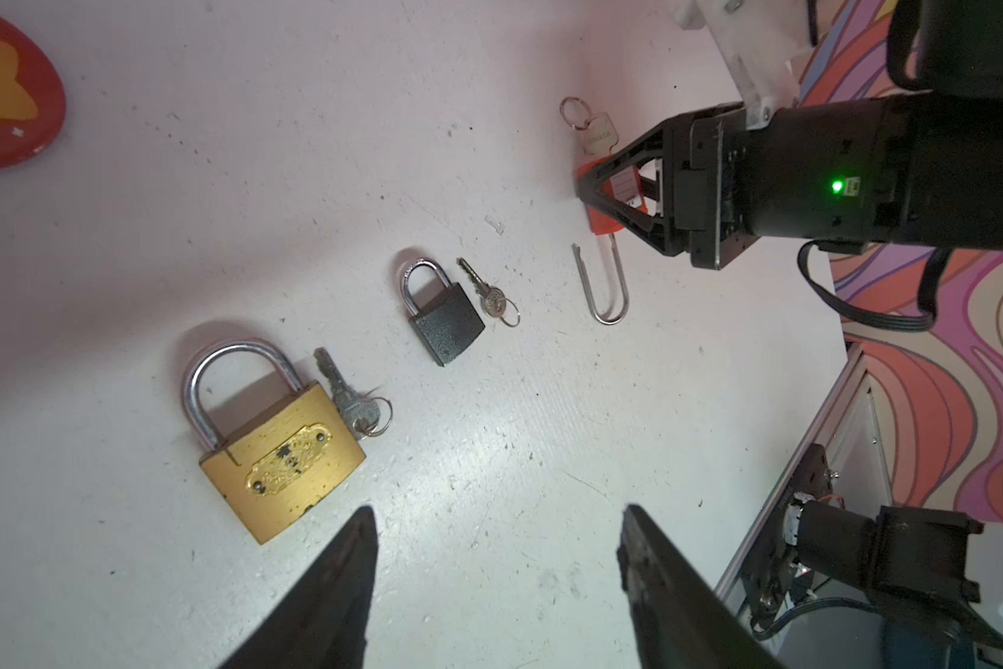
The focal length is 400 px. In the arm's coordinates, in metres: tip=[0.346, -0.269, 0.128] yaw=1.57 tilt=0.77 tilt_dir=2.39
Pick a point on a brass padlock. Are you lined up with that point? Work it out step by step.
Brass padlock: at (281, 462)
Going straight down, the gripper lands at: (359, 435)
Gap right in the image ≈ -0.033 m
Gap up in the image ≈ -0.002 m
Image right, in the arm's axes = (cos(yaw), sin(yaw)) = (cos(1.57), sin(1.57)) = (0.001, 1.000)
Image up, in the arm's axes = (-sin(yaw), cos(yaw)) = (-1.000, 0.001)
Move = gap right * image right + gap up * image up = -0.033 * (0.001, 1.000) + (-0.002) * (-1.000, 0.001) = (0.002, -0.033) m
New position = tip + move = (0.346, -0.269) + (0.002, -0.033) = (0.348, -0.302) m
Length of the move = sqrt(0.002^2 + (-0.033)^2) = 0.033 m
Lined up (within 0.02 m)? 0.033 >= 0.02, so no
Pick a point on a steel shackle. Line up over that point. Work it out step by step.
Steel shackle: at (233, 345)
Going straight down, the gripper lands at: (359, 435)
Gap right in the image ≈ -0.050 m
Gap up in the image ≈ 0.041 m
Image right, in the arm's axes = (cos(yaw), sin(yaw)) = (cos(1.57), sin(1.57)) = (0.001, 1.000)
Image up, in the arm's axes = (-sin(yaw), cos(yaw)) = (-1.000, 0.001)
Move = gap right * image right + gap up * image up = -0.050 * (0.001, 1.000) + 0.041 * (-1.000, 0.001) = (-0.041, -0.050) m
New position = tip + move = (0.346, -0.269) + (-0.041, -0.050) = (0.305, -0.319) m
Length of the move = sqrt((-0.041)^2 + (-0.050)^2) = 0.065 m
Already lined up (within 0.02 m)? 0.065 >= 0.02, so no
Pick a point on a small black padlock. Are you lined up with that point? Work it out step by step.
Small black padlock: at (449, 325)
Going straight down, the gripper lands at: (359, 435)
Gap right in the image ≈ 0.042 m
Gap up in the image ≈ 0.048 m
Image right, in the arm's axes = (cos(yaw), sin(yaw)) = (cos(1.57), sin(1.57)) = (0.001, 1.000)
Image up, in the arm's axes = (-sin(yaw), cos(yaw)) = (-1.000, 0.001)
Move = gap right * image right + gap up * image up = 0.042 * (0.001, 1.000) + 0.048 * (-1.000, 0.001) = (-0.048, 0.042) m
New position = tip + move = (0.346, -0.269) + (-0.048, 0.042) = (0.298, -0.227) m
Length of the move = sqrt((-0.048)^2 + 0.042^2) = 0.064 m
Lined up (within 0.02 m)? 0.064 >= 0.02, so no
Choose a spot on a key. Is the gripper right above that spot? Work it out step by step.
Key: at (493, 302)
Going straight down, the gripper lands at: (359, 435)
Gap right in the image ≈ 0.076 m
Gap up in the image ≈ 0.061 m
Image right, in the arm's axes = (cos(yaw), sin(yaw)) = (cos(1.57), sin(1.57)) = (0.001, 1.000)
Image up, in the arm's axes = (-sin(yaw), cos(yaw)) = (-1.000, 0.001)
Move = gap right * image right + gap up * image up = 0.076 * (0.001, 1.000) + 0.061 * (-1.000, 0.001) = (-0.061, 0.076) m
New position = tip + move = (0.346, -0.269) + (-0.061, 0.076) = (0.285, -0.193) m
Length of the move = sqrt((-0.061)^2 + 0.076^2) = 0.097 m
Lined up (within 0.02 m)? 0.097 >= 0.02, so no
